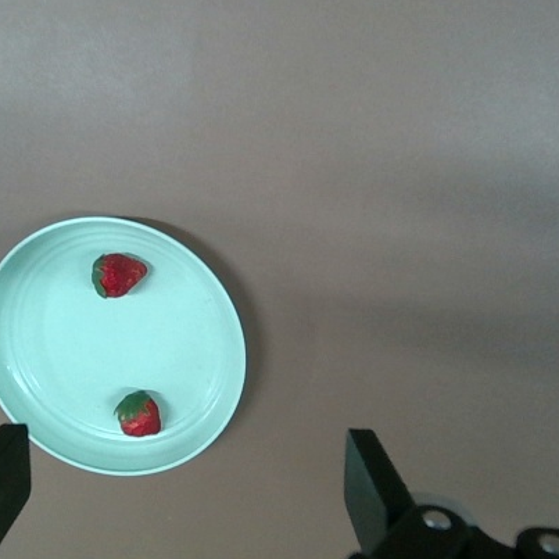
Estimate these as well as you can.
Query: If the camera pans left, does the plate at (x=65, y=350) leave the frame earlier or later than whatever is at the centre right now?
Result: Later.
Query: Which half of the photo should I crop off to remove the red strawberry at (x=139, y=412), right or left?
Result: Left.
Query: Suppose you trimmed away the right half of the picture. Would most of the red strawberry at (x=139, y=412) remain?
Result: Yes.
